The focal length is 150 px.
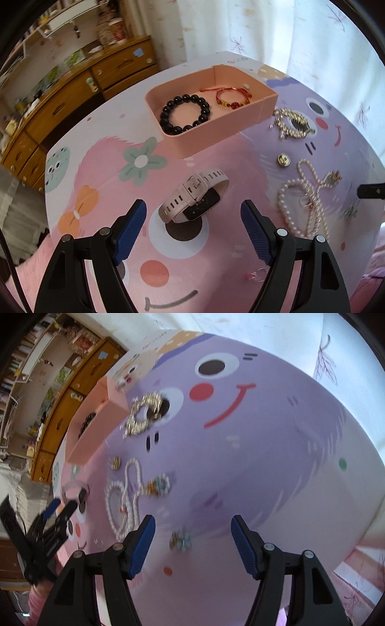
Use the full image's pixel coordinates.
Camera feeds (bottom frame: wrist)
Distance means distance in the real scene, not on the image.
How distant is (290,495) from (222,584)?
11.3cm

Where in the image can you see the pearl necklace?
(125, 496)

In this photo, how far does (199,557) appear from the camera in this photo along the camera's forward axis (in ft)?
0.454

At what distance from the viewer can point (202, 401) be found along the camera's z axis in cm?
16.3

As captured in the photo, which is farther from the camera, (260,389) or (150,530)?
(260,389)

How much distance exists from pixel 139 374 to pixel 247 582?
14.84 inches

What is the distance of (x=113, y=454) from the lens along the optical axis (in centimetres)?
21.4

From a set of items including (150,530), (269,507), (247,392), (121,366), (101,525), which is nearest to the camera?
(150,530)

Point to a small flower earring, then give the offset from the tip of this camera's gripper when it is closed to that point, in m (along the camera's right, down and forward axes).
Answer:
(181, 540), offset (-0.014, 0.030, 0.020)

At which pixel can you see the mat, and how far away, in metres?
(264, 457), 0.128 metres

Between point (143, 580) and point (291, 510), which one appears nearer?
point (291, 510)

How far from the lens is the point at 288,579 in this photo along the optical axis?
0.323 feet

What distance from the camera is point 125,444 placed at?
0.204 m

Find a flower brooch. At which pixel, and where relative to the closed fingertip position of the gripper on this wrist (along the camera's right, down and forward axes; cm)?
(159, 486), offset (-3.7, -2.8, 2.4)

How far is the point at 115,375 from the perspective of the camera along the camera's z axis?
28.3 cm

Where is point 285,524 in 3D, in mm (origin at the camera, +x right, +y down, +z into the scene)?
(85, 42, 112)

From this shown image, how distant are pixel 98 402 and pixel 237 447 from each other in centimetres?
33.0

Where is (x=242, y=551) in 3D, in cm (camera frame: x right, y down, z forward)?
(3.1, 4.7, 8.3)

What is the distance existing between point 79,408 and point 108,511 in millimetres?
260

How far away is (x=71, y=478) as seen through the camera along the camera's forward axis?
286mm

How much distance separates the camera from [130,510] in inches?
7.00
